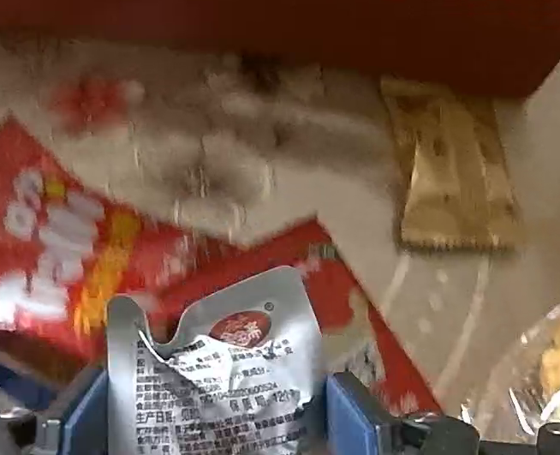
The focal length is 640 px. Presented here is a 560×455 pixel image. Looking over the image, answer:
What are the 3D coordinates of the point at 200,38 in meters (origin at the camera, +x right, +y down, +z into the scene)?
(-0.030, -0.073, 0.238)

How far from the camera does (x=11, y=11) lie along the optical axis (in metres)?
0.225

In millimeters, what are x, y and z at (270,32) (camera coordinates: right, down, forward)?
(-3, -74, 235)

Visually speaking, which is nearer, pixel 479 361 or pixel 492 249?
pixel 479 361

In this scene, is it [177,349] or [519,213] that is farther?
[519,213]

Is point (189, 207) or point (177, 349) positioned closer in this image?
point (177, 349)

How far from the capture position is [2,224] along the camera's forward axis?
0.178 m

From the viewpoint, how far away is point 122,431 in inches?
4.97

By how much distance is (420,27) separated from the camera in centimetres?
22.8

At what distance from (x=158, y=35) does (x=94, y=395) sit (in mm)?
159

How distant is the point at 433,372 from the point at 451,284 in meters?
0.033

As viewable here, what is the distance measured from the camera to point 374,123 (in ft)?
0.799

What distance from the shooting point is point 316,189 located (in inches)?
8.84

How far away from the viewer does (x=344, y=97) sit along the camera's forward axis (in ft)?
0.811

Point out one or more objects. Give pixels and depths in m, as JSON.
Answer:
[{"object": "crumpled silver snack packet", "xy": [213, 403], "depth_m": 0.131}]

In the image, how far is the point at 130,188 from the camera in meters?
0.211

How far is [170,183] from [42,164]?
4.5 centimetres

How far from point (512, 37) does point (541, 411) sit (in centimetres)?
14.0
